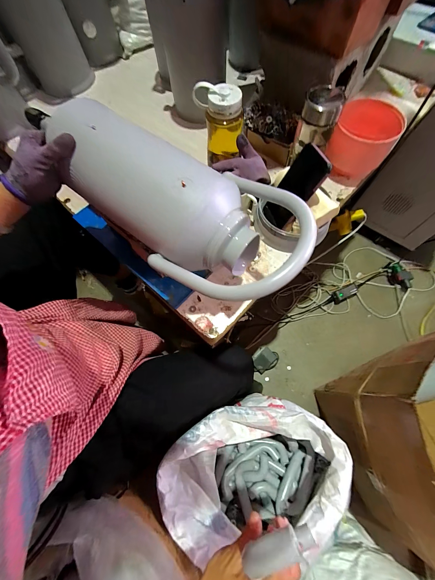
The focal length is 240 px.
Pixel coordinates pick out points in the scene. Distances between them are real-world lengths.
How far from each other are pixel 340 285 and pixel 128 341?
3.413ft

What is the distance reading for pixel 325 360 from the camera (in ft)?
3.624

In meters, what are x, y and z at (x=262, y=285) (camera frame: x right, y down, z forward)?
(0.051, -0.005, 0.279)

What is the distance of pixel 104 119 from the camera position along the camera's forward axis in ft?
1.285

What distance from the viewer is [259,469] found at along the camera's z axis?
71.9 cm

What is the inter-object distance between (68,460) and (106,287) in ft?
3.265

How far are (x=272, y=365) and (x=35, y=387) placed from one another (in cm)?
95.0

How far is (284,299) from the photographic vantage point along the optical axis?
117.8 centimetres

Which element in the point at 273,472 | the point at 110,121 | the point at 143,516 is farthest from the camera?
the point at 273,472

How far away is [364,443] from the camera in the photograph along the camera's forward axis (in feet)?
2.314

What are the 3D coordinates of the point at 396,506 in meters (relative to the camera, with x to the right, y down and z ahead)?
(0.437, 0.529, 0.591)

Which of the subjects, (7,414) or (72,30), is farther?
(72,30)

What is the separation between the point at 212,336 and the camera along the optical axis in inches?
18.74

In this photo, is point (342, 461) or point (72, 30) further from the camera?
point (72, 30)

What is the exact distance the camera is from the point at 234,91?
46.5 centimetres

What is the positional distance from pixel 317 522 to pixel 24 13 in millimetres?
1390

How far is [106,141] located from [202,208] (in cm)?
22.8

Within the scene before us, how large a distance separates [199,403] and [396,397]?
456mm

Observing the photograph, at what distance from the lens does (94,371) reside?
19.14 inches

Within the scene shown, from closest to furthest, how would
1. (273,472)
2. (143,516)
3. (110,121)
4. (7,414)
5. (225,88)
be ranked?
(7,414)
(110,121)
(225,88)
(143,516)
(273,472)

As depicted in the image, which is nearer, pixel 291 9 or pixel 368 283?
pixel 291 9

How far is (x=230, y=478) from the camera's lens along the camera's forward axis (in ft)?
2.348

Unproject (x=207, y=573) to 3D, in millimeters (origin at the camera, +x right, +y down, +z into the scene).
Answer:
(-12, 355, 303)
